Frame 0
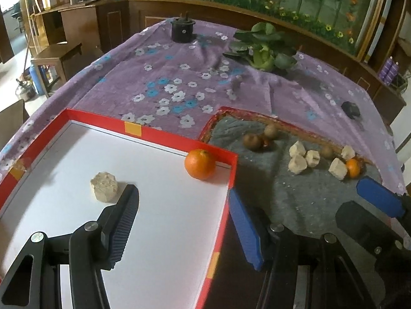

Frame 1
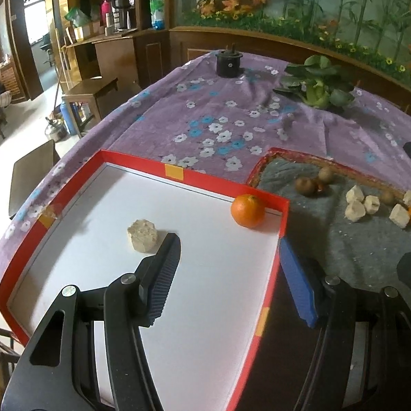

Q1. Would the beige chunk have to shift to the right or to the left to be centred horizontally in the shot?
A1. right

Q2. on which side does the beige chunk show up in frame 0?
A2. left

